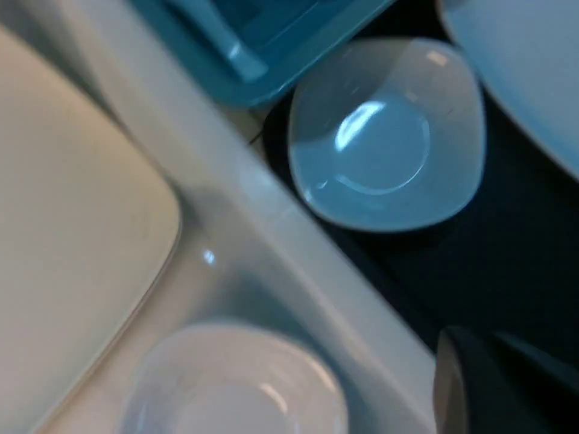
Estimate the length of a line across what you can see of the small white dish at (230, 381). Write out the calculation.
Actual size ≈ 10.6 cm
Edge pixels: (137, 378), (335, 378)
Apparent size = 335 - 137 = 198 px
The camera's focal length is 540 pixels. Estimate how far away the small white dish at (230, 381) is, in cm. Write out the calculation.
Depth = focal length * actual size / apparent size = 540 * 10.6 / 198 = 28.9 cm
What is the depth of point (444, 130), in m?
0.373
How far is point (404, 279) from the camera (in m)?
0.363
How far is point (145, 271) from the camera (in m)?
0.334
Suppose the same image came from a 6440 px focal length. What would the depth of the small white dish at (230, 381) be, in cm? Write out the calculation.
Depth = focal length * actual size / apparent size = 6440 * 10.6 / 198 = 344.8 cm
